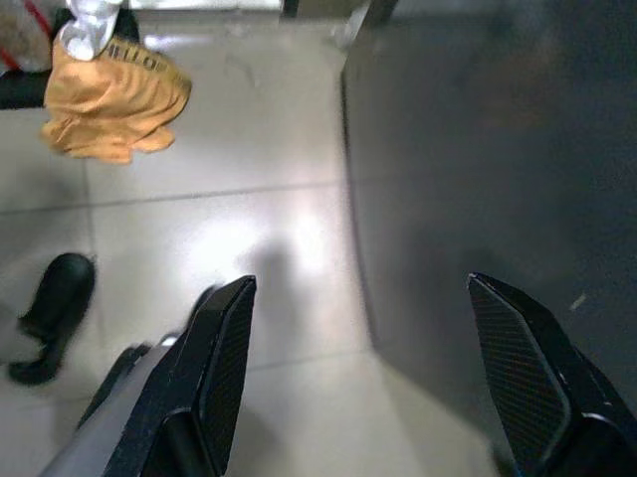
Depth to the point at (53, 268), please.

58.5 centimeters.

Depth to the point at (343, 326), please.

66.9 centimeters.

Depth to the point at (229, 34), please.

65.7 centimeters.

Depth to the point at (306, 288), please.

66.2 centimeters.

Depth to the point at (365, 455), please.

66.1 centimeters.

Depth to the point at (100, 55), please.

55.9 centimeters.

